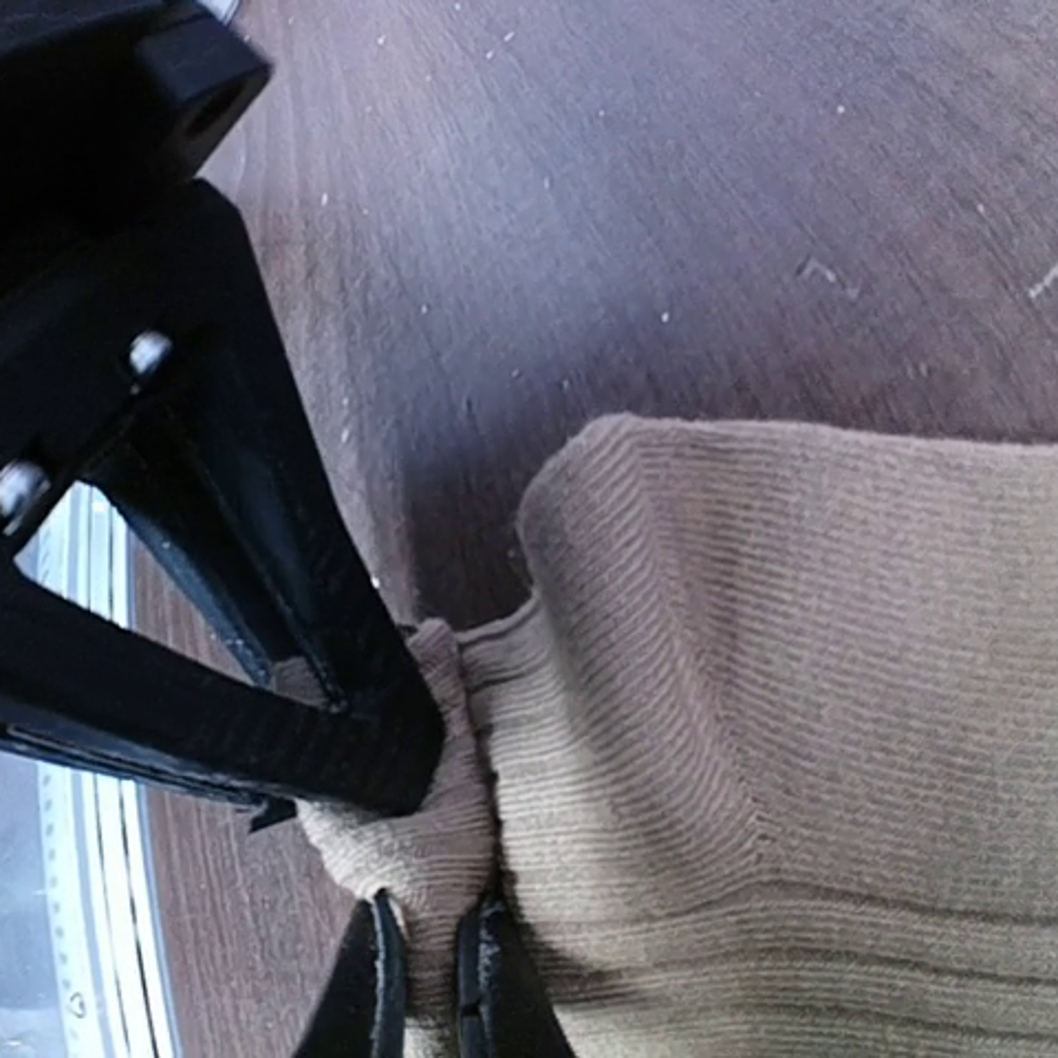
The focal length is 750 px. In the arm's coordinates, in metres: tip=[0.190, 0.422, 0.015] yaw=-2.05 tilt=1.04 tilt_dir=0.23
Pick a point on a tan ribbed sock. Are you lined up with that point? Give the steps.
Tan ribbed sock: at (796, 704)
Going straight down, the gripper lands at: (467, 917)
Gap right in the image: about 0.049 m
Gap up in the image: about 0.027 m
Image right, in the arm's axes = (cos(yaw), sin(yaw)) = (cos(-2.05), sin(-2.05)) = (-0.461, -0.887)
Image up, in the arm's axes = (-sin(yaw), cos(yaw)) = (0.887, -0.461)
Move = gap right * image right + gap up * image up = 0.049 * (-0.461, -0.887) + 0.027 * (0.887, -0.461) = (0.001, -0.056) m
New position = tip + move = (0.190, 0.422) + (0.001, -0.056) = (0.191, 0.366) m
Distance to move = sqrt(0.001^2 + (-0.056)^2) = 0.056 m
Lined up (within 0.02 m)? 0.056 >= 0.02, so no
